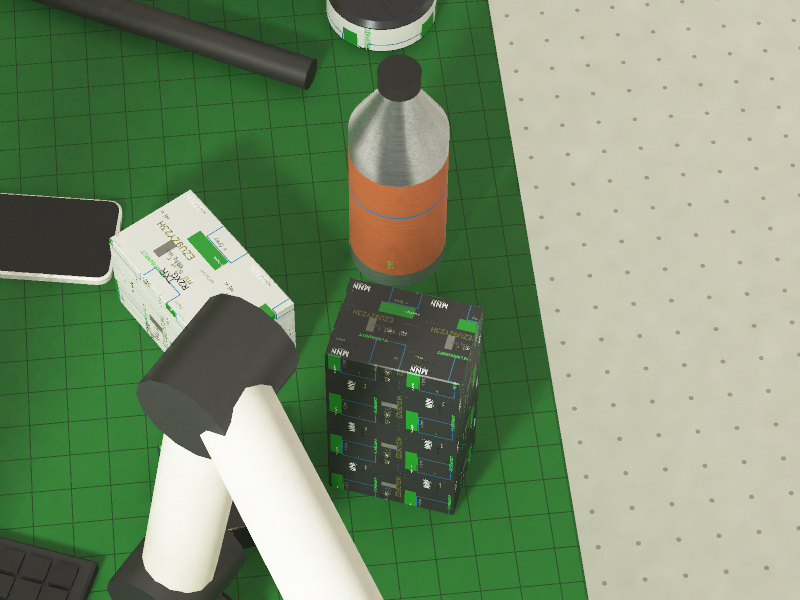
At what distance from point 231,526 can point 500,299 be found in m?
0.28

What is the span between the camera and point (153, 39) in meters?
2.00

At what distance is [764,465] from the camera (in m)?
2.54

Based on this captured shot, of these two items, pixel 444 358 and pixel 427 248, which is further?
pixel 427 248

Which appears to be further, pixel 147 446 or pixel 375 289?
pixel 147 446

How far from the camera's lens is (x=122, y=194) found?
193.4cm

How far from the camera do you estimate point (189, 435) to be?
1382 mm

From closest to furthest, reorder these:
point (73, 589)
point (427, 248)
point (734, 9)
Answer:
point (73, 589) < point (427, 248) < point (734, 9)

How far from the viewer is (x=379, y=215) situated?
5.976 ft

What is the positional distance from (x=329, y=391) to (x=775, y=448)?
37.74 inches

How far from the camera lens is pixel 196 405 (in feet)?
4.43

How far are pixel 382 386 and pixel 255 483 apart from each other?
0.33 metres

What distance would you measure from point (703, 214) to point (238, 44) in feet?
2.81

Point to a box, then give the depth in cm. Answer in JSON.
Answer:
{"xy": [402, 395], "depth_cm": 167.4}

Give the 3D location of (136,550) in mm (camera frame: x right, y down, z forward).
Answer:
(-163, 155, 1619)

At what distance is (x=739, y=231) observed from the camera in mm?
2699

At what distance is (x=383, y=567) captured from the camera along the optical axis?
1.76 m

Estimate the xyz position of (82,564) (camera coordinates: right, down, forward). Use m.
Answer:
(-0.212, 0.176, 1.747)
